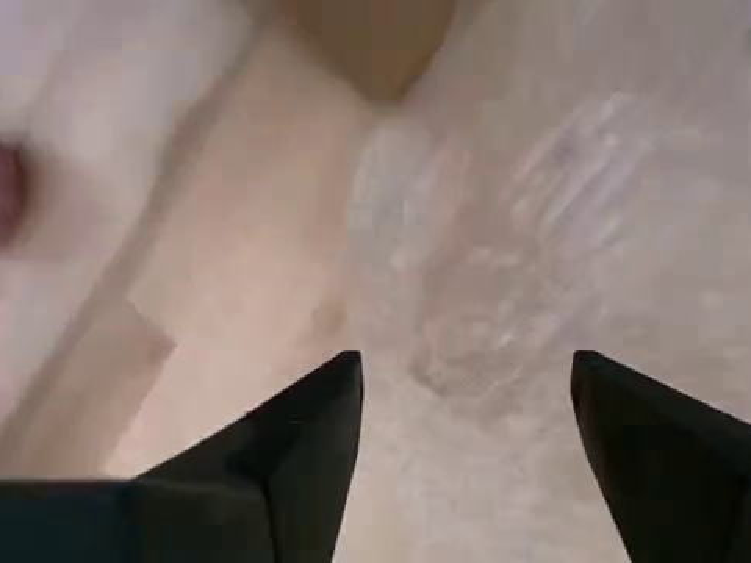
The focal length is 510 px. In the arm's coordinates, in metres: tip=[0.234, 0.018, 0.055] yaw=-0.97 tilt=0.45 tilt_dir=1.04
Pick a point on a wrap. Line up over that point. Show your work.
Wrap: at (487, 313)
Spot straight below the gripper: (496, 352)
Gap right in the picture: about -0.003 m
Gap up in the picture: about 0.014 m
Picture right, in the arm's axes = (cos(yaw), sin(yaw)) = (cos(-0.97), sin(-0.97)) = (0.565, -0.825)
Picture up, in the arm's axes = (-sin(yaw), cos(yaw)) = (0.825, 0.565)
Move = gap right * picture right + gap up * picture up = -0.003 * (0.565, -0.825) + 0.014 * (0.825, 0.565) = (0.010, 0.010) m
Goal = tip + move = (0.234, 0.018) + (0.010, 0.010) = (0.244, 0.028) m
Distance to move = sqrt(0.010^2 + 0.010^2) = 0.014 m
Lined up before moving (within 0.02 m)? 0.014 < 0.02, so yes
